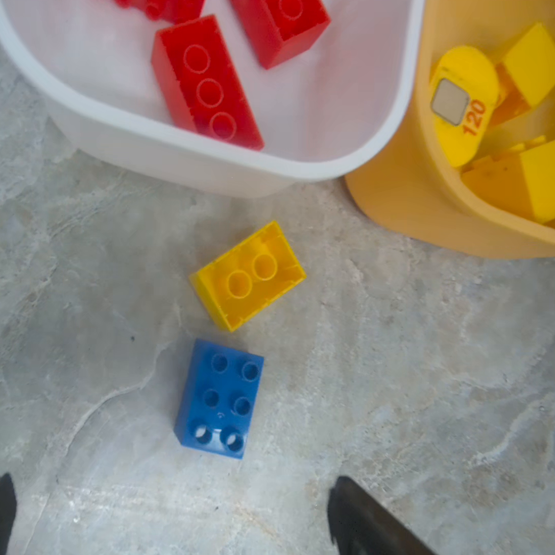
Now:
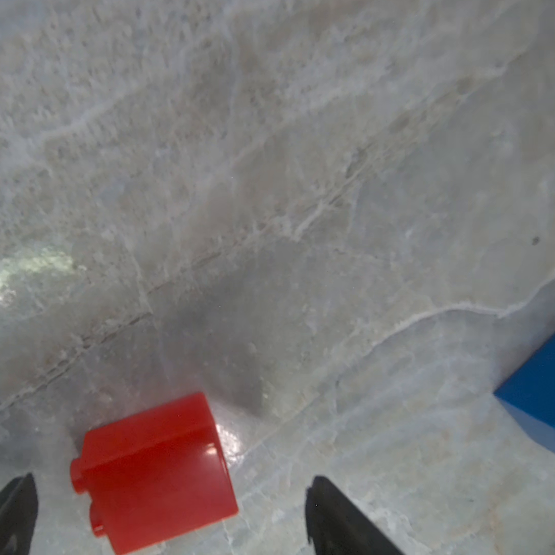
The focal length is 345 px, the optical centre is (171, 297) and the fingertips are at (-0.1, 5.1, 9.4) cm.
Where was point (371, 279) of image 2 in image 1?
[40, 411]
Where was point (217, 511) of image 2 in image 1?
out of view
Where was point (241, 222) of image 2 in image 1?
out of view
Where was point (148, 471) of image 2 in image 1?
out of view
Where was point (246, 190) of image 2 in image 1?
out of view
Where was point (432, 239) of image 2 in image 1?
[65, 372]
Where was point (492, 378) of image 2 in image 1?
[166, 422]
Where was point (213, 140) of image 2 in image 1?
out of view
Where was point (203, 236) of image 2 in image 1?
out of view
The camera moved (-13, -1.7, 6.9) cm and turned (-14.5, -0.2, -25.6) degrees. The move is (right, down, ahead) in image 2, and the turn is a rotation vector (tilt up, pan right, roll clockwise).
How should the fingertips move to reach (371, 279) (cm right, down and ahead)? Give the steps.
Match in image 1: (40, 411)
Lens distortion: small
With the camera's turn undone = (40, 411) rotated by (14.5, 0.2, 25.6) degrees = (29, 258)
Parallax in x = 29 − 371 = -342 px
Pixels from centre = 29 − 171 = -142 px
Depth = (focal length × move right − pixels from centre × move ahead) / parallax = (345 × (-13) − (-142) × 6.9) / (-342) = (-4485 − (-979.8)) / (-342) = -3505.2 / (-342) = 10.2 cm
Right of the camera = (x − centre x) × depth / focal length = (371 − 171) × 10.2 / 345 = 5.9 cm
Down from the camera = (y − centre y) × depth / focal length = (279 − 297) × 10.2 / 345 = -0.5 cm
From the fingertips = (right, down, depth) − fingertips = (5.9, -0.5, 10.2) − (-0.1, 5.1, 9.4) = (6.0, -5.6, 0.8) cm
Would the fingertips close on that exact spot? no
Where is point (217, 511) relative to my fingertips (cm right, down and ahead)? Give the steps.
Match in image 1: out of view, so can't triangulate
Depth by eye ≈ 10.1 cm
Right of the camera ≈ 1.4 cm
Down from the camera ≈ 5.8 cm
From the fingertips = (right, down, depth) − fingertips = (1.4, 5.8, 10.1) − (-0.1, 5.1, 9.4) = (1.5, 0.7, 0.7) cm
Would the fingertips close on that exact spot? yes
